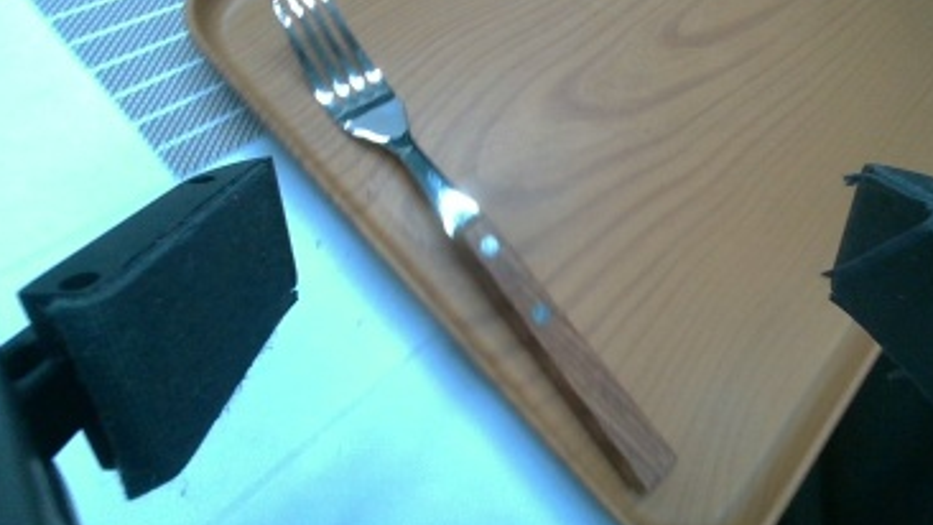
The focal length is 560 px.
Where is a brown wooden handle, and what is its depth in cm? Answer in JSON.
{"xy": [636, 449], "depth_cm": 17.4}
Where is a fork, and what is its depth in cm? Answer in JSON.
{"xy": [350, 85], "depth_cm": 19.9}
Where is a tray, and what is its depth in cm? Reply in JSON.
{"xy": [653, 77], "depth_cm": 24.0}
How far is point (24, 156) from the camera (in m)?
0.167
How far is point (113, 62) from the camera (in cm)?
18.7
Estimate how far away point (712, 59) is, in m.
0.254
